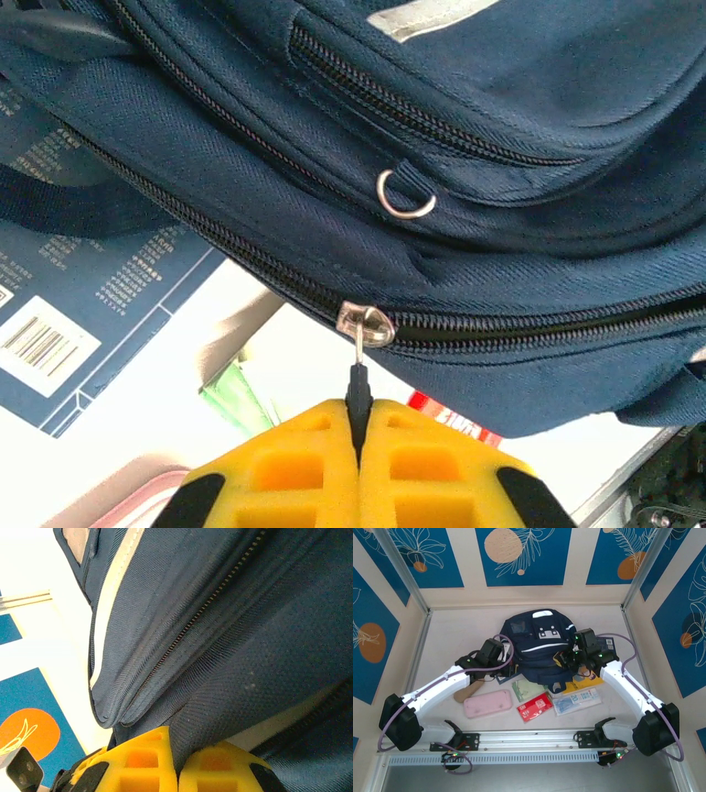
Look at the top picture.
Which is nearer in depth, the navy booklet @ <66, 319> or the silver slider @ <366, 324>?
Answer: The silver slider
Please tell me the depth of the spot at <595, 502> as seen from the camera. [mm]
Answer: 333 mm
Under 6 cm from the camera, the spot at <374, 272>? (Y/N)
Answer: N
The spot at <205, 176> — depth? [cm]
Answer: 9.6 cm
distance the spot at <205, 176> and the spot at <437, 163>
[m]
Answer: 0.051 m
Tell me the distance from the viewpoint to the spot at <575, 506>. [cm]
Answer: 32.4 cm
